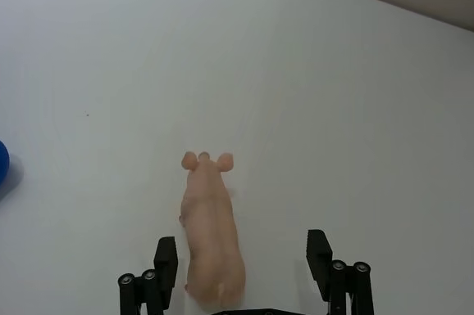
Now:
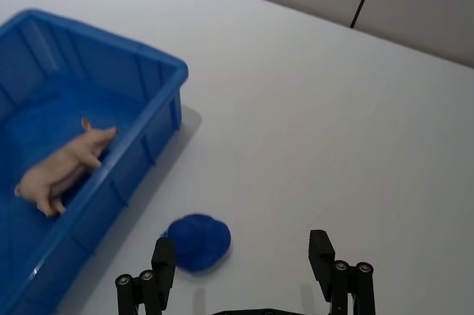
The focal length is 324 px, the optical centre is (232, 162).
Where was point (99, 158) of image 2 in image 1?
out of view
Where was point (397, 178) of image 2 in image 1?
[230, 78]
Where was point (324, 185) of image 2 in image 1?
[146, 91]
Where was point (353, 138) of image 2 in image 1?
[182, 42]
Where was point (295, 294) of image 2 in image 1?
[108, 212]
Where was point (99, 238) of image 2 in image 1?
out of view
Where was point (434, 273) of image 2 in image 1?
[268, 165]
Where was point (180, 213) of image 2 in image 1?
out of view
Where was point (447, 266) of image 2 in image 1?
[281, 156]
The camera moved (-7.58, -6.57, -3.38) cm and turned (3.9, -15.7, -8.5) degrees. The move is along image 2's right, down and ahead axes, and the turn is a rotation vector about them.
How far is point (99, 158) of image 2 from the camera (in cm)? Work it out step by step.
Match in image 1: out of view, so can't triangulate
Estimated depth ~ 30.3 cm
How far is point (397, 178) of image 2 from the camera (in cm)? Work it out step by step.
Match in image 1: (230, 78)
Lens distortion: small
With the camera's turn undone = (230, 78) rotated by (-3.9, 15.7, 8.5) degrees = (331, 106)
Disparity in y = 106 - 178 = -72 px
Pixels from centre = 106 - 162 = -56 px
Depth = (focal length * move down - pixels from centre * move ahead) / disparity = (324 * (-6.57) - (-56) * (-3.38)) / (-72) = (-2128.68 - 189.28) / (-72) = -2317.96 / (-72) = 32.2 cm
